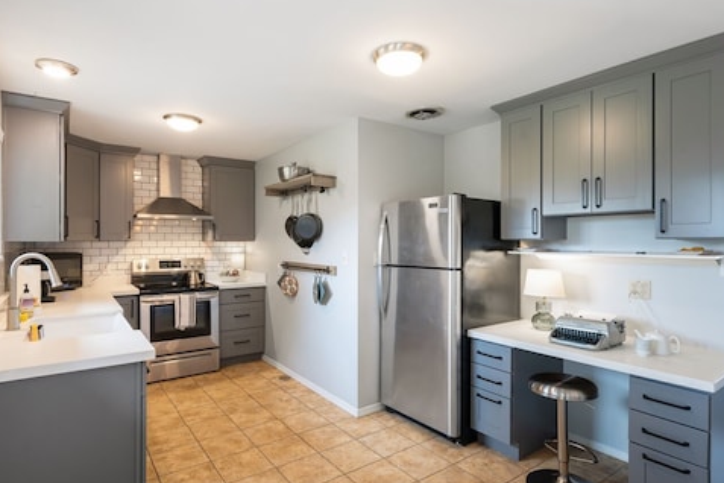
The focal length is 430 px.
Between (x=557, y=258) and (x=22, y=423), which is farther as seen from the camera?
(x=557, y=258)

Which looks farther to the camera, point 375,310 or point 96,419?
point 375,310

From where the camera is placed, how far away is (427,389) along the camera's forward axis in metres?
3.15

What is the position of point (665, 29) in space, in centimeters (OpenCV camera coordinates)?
(143, -100, 207)

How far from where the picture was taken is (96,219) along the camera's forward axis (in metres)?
4.19

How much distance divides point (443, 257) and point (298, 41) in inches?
66.3

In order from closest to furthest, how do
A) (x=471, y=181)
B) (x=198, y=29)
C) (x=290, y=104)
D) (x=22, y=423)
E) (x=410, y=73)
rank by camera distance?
1. (x=22, y=423)
2. (x=198, y=29)
3. (x=410, y=73)
4. (x=290, y=104)
5. (x=471, y=181)

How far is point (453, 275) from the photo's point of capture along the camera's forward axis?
2986 mm

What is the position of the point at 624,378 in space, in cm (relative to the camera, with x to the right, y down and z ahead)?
(171, 89, 285)

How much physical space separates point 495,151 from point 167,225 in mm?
3798

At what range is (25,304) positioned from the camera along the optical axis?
2.48m

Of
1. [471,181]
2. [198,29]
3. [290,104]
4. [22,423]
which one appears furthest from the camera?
[471,181]

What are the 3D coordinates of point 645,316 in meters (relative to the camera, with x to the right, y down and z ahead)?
(1.78, 0.47, 2.75)

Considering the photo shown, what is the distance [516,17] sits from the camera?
1.95 m

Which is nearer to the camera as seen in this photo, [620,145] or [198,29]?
[198,29]

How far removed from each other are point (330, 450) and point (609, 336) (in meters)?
1.90

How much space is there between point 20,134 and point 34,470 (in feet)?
7.38

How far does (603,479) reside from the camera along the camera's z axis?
262cm

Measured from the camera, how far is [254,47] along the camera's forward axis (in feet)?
7.35

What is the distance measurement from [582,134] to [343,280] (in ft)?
6.67

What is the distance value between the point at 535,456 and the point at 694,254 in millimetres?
1592

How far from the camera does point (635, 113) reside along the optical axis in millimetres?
2466

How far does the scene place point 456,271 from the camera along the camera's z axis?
2983 mm
